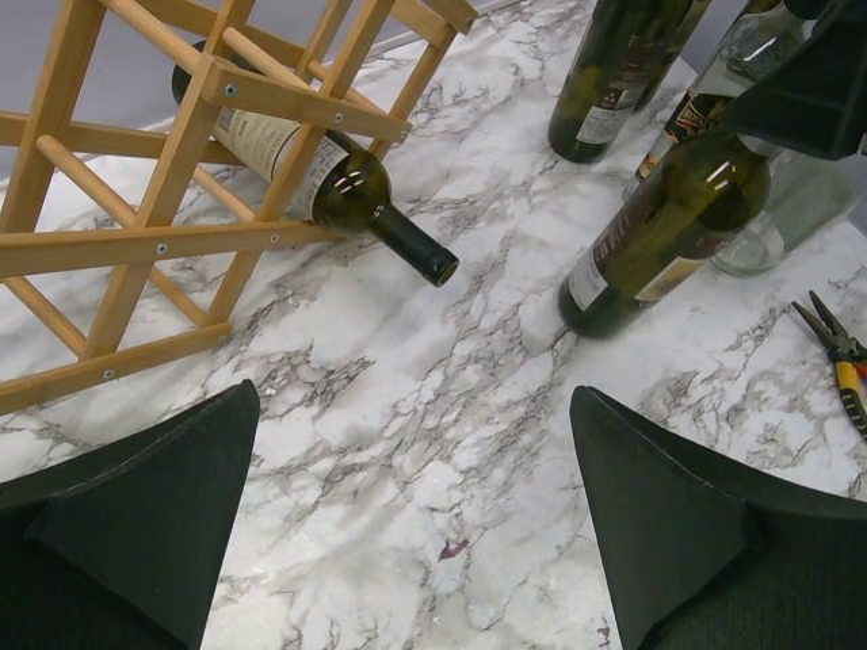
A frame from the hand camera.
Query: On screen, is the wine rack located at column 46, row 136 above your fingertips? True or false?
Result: true
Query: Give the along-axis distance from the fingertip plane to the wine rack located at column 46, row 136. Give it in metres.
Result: 0.230 m
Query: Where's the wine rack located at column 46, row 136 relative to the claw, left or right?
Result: left
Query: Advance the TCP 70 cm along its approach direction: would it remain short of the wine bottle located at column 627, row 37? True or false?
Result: false
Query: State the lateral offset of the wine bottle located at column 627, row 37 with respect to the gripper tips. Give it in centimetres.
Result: 16.8 cm to the right
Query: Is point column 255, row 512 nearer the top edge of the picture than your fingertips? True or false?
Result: false
